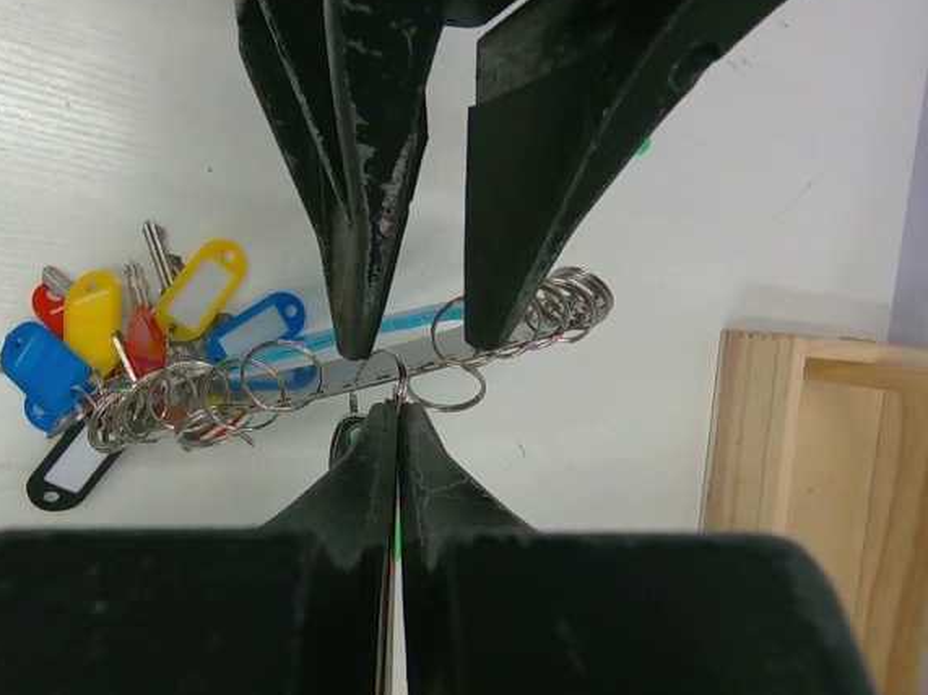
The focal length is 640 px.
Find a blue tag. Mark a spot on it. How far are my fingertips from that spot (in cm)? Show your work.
Where the fingertips would meet: at (399, 414), depth ≈ 14.9 cm
Blue tag: at (47, 372), depth ≈ 22.5 cm
Forward = object depth - fingertip depth = 22.5 - 14.9 = 7.6 cm
Right of the fingertips ≈ -12.7 cm
Down from the fingertips ≈ -0.6 cm
Straight-line distance = sqrt(forward^2 + right^2 + down^2) = sqrt(7.6^2 + (-12.7)^2 + (-0.6)^2) = 14.8 cm
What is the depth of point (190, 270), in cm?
26.5
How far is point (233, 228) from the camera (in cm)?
27.5
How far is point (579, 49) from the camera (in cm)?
11.3
